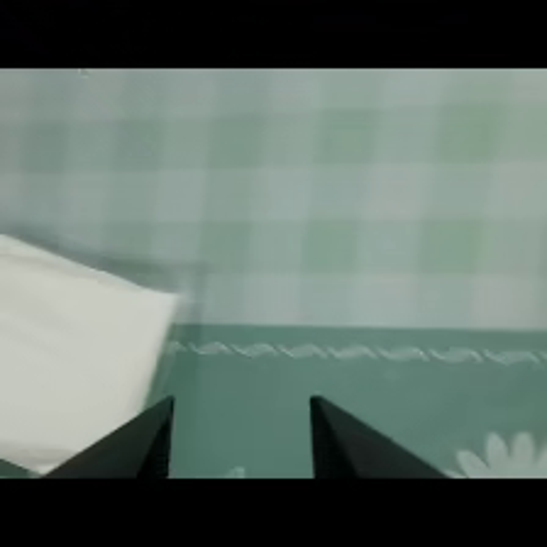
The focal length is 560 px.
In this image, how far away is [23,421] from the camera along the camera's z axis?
46.7cm

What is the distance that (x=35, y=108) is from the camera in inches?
18.07

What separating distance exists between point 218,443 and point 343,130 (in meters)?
0.25

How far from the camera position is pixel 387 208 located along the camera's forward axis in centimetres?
39.5

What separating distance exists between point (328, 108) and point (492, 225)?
5.50 inches

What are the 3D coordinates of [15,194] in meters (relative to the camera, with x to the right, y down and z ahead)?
(-0.185, -0.092, 0.467)

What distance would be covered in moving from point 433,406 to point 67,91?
371 mm

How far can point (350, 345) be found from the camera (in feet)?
1.33

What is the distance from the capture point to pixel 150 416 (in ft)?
0.57

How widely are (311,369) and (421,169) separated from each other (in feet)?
0.53

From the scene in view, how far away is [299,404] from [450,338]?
0.12 m

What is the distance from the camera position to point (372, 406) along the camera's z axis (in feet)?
1.32

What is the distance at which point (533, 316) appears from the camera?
37.5 centimetres

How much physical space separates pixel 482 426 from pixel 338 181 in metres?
0.20

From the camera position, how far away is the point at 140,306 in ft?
1.45

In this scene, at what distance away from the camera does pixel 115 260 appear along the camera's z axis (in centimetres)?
44.8

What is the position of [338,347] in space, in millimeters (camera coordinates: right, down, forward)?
(73, 32, 408)

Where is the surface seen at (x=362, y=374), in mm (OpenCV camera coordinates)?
(90, 51, 405)
